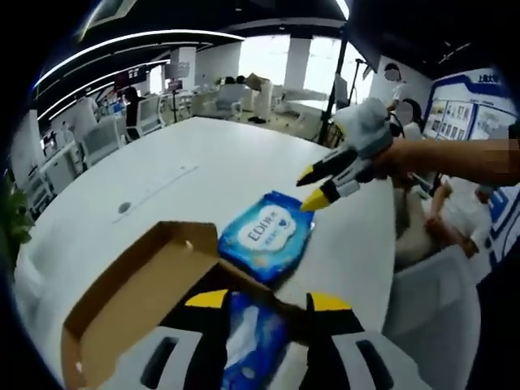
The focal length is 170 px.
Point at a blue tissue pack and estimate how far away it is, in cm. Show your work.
Location: (264, 241)
Opposite edges: (240, 215), (300, 255)
Size in the image = √((300 - 240)² + (255 - 215)²) = 72 px
Real size ≈ 12.1 cm
Distance = focal length · real size / size in the image = 170 · 12.1 / 72 = 28.6 cm
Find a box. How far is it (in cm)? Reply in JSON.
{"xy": [174, 264], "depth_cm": 19.5}
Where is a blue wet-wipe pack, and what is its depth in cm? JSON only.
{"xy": [258, 339], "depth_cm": 14.5}
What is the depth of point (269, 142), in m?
0.64
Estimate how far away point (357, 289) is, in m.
0.25
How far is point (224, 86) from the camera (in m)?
2.27
